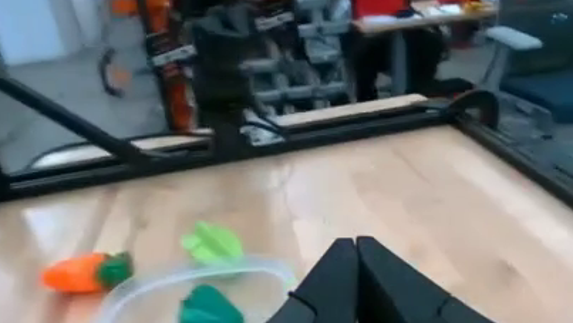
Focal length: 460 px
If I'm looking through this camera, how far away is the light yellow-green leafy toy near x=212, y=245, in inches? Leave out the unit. 18.7
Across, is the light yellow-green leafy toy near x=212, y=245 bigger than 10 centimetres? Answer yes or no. No
